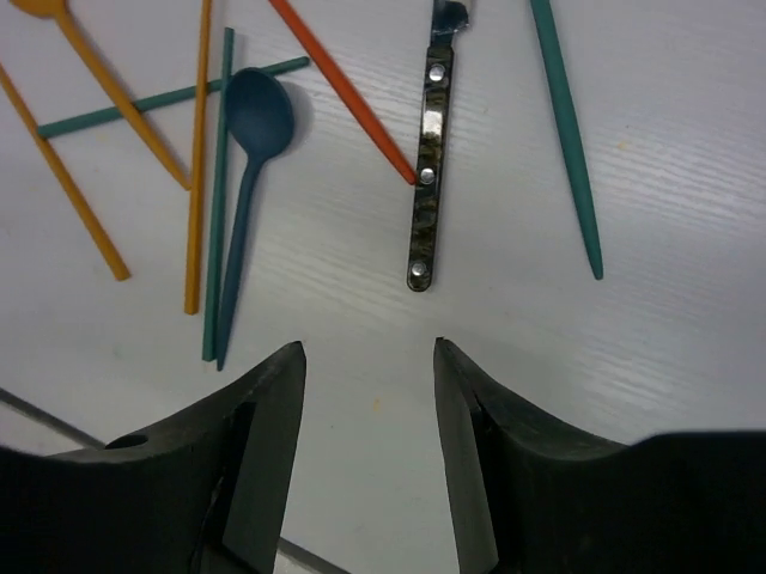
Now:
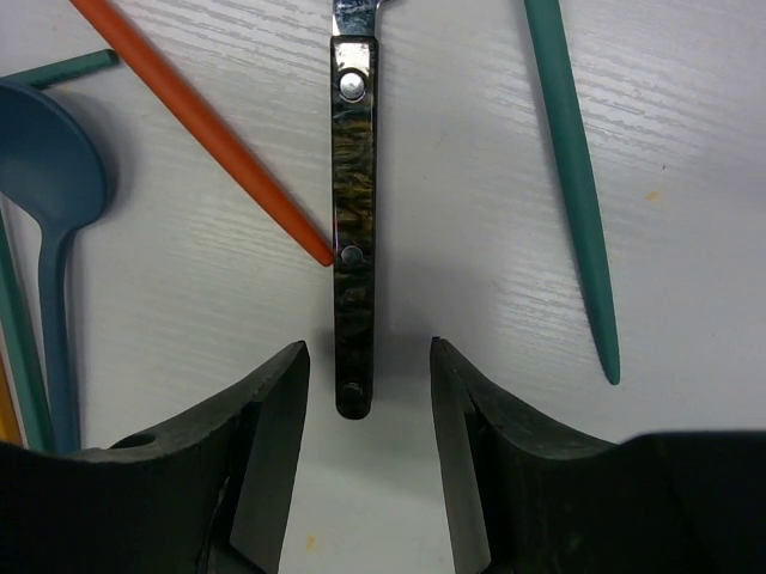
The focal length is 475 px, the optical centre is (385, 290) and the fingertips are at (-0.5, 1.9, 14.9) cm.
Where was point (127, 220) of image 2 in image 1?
[298, 155]
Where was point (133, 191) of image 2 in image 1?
[304, 137]
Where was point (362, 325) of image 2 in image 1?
[429, 222]
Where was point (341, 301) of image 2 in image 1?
[417, 206]
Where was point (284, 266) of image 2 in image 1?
[385, 186]
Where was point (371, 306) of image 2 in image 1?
[436, 209]
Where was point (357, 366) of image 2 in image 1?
[423, 251]
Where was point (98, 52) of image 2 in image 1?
[300, 57]
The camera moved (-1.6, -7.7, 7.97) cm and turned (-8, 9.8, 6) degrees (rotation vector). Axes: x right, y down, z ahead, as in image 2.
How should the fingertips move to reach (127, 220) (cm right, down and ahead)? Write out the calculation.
Same point in image 1: (298, 155)
Lens distortion: small
Corrected for the turn = (298, 155) rotated by (8, -9.8, -6) degrees = (184, 86)
Parallax in y = 86 - 220 = -134 px
Pixels from centre = 86 - 290 = -204 px
Depth = (focal length * move down - pixels from centre * move ahead) / parallax = (475 * (-7.7) - (-204) * 7.97) / (-134) = (-3657.5 - (-1625.88)) / (-134) = -2031.62 / (-134) = 15.2 cm
Right of the camera = (x - centre x) * depth / focal length = (127 - 385) * 15.2 / 475 = -8.3 cm
Down from the camera = (y - centre y) * depth / focal length = (220 - 290) * 15.2 / 475 = -2.2 cm
From the fingertips = (right, down, depth) - fingertips = (-8.3, -2.2, 15.2) - (-0.5, 1.9, 14.9) = (-7.8, -4.1, 0.3) cm
Is that point where the fingertips would close? no
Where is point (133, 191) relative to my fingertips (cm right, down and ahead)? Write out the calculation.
Same point in image 1: (304, 137)
Lens distortion: small
Corrected for the turn = (304, 137) rotated by (8, -9.8, -6) degrees = (188, 65)
Parallax in y = 65 - 191 = -126 px
Pixels from centre = 65 - 290 = -225 px
Depth = (focal length * move down - pixels from centre * move ahead) / parallax = (475 * (-7.7) - (-225) * 7.97) / (-126) = (-3657.5 - (-1793.25)) / (-126) = -1864.25 / (-126) = 14.8 cm
Right of the camera = (x - centre x) * depth / focal length = (133 - 385) * 14.8 / 475 = -7.9 cm
Down from the camera = (y - centre y) * depth / focal length = (191 - 290) * 14.8 / 475 = -3.1 cm
From the fingertips = (right, down, depth) - fingertips = (-7.9, -3.1, 14.8) - (-0.5, 1.9, 14.9) = (-7.4, -5.0, -0.1) cm
Is that point where the fingertips would close? no
